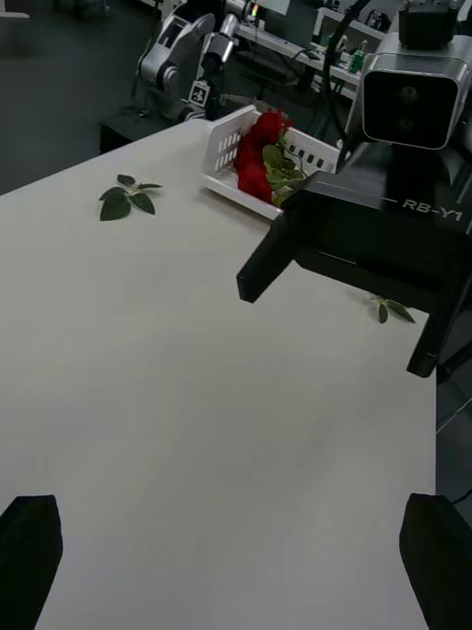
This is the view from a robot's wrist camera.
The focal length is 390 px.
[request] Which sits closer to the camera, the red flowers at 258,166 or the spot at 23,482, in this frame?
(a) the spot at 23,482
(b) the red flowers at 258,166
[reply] a
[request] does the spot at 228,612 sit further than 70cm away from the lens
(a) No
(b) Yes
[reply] a
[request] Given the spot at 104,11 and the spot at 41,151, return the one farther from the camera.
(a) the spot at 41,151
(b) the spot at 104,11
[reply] b
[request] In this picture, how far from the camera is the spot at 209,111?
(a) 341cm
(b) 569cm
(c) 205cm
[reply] c
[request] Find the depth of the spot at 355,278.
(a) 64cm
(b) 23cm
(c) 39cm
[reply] b
